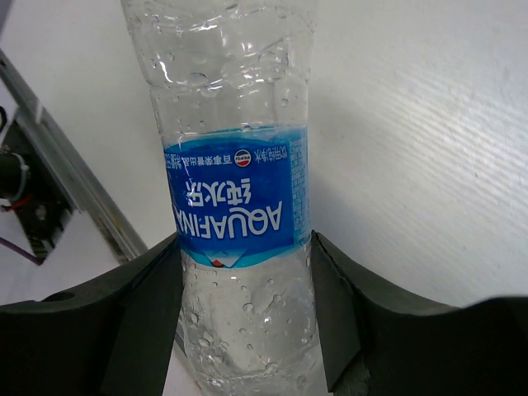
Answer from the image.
How much further along its pointing direction must the tool tip go to reach the level of the bottle seen at 224,63? No need to be exact. Reply in plain English.
Answer:
4 cm.
Is my end effector aligned on the bottle seen at 224,63 inside 3 cm? Yes or no?
Answer:
No.
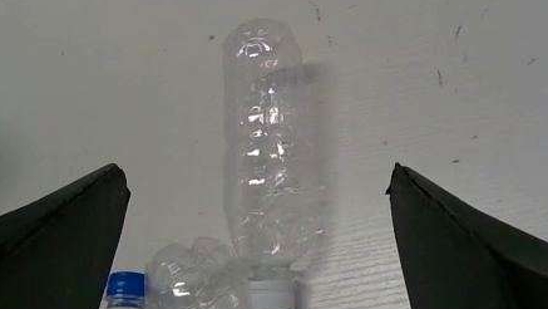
How much further along its pointing direction must the tool tip go to reach the level of the blue cap seen at 123,284? No need to be exact. Reply in plain English.
Answer:
5 cm.
